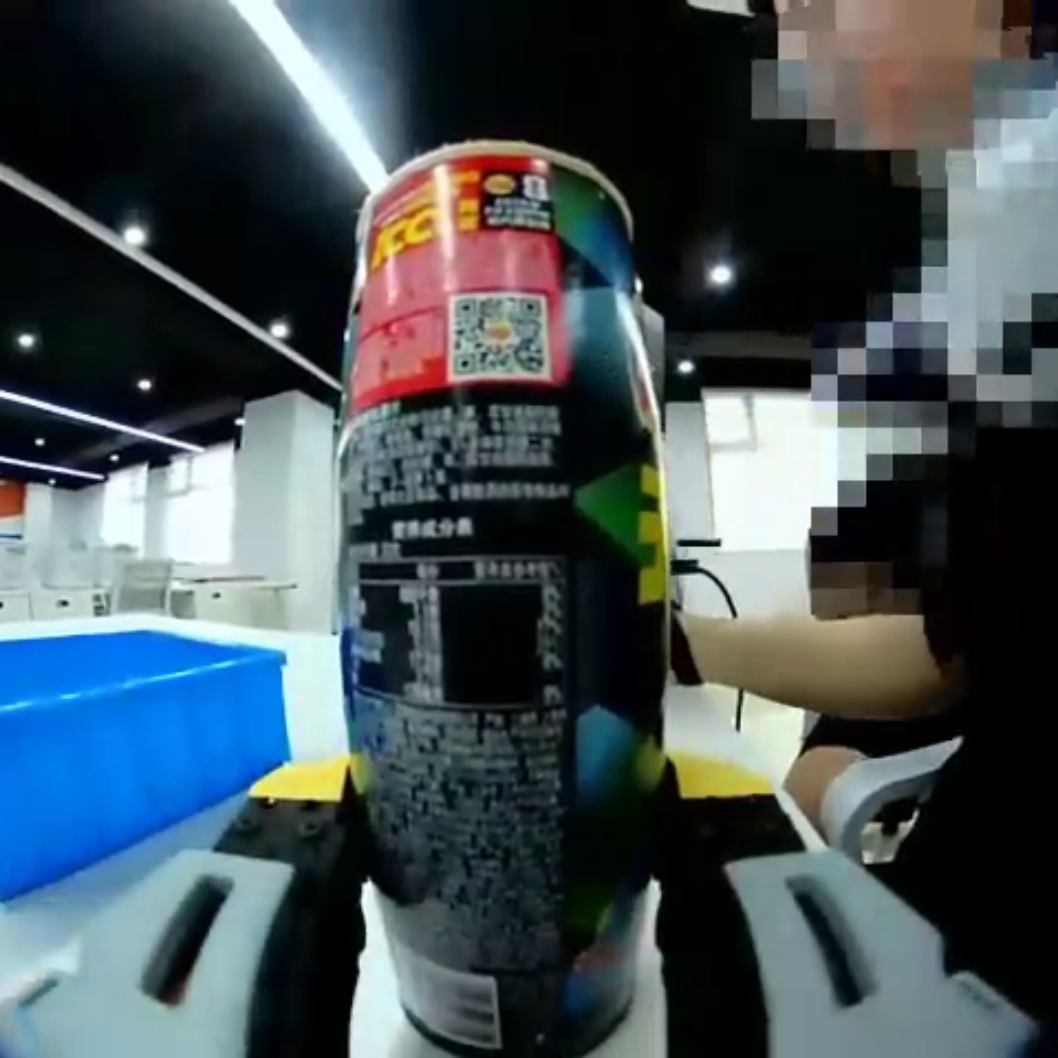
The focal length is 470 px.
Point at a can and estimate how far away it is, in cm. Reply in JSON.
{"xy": [505, 567], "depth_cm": 6.7}
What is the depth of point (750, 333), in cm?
339.2
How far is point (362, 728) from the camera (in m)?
0.075
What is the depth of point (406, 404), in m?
0.070
